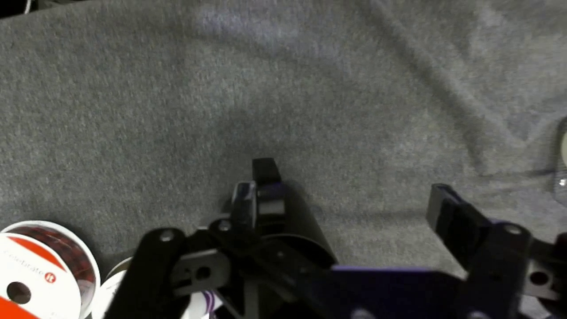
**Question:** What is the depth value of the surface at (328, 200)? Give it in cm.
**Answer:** 30.1 cm

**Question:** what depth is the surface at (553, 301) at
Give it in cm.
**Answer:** 11.3 cm

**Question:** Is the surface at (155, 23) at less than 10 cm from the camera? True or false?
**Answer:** False

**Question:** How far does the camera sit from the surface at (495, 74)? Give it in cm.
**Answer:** 28.6 cm

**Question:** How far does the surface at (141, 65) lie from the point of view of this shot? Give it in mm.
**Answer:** 250 mm

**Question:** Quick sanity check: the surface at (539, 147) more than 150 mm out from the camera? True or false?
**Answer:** True

